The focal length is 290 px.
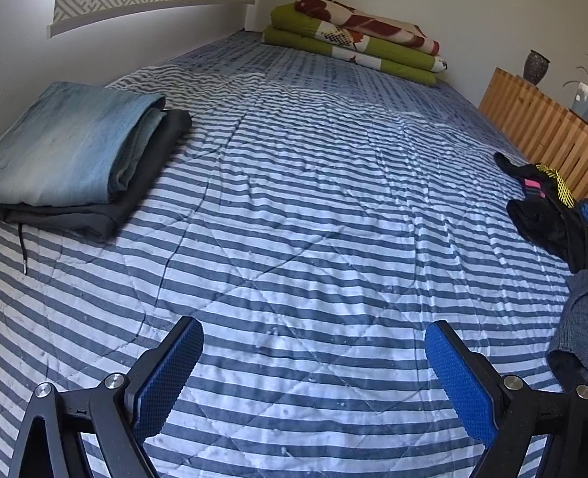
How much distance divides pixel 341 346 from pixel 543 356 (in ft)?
0.91

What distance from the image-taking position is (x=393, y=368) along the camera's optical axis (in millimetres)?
226

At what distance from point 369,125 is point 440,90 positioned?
3.434ft

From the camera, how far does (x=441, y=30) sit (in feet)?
4.13

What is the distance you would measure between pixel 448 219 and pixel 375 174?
0.447 feet

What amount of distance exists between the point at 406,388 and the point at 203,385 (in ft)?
0.56

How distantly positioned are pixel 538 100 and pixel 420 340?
1209mm

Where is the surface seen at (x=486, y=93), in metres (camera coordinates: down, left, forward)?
(-0.779, -1.002, 1.130)

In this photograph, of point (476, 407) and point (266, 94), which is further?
point (266, 94)

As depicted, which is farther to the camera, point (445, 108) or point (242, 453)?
point (445, 108)

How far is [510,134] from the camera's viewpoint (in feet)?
3.14

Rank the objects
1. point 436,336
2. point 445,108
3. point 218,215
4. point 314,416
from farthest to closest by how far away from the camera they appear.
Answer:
point 445,108
point 218,215
point 314,416
point 436,336

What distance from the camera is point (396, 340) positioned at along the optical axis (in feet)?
0.81

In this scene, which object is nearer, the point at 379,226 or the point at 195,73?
the point at 379,226

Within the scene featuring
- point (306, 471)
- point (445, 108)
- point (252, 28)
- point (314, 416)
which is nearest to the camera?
point (306, 471)

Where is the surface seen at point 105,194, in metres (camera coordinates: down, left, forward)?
(-0.047, 0.207, 0.263)

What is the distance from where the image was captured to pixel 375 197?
0.40 meters

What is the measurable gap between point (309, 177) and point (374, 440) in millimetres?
334

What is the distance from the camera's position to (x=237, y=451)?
0.16m

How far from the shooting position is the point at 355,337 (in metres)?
0.24

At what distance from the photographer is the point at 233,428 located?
0.575 ft

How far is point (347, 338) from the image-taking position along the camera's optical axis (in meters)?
0.24

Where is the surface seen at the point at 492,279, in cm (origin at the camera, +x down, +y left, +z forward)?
(5.5, -26.9, 32.2)
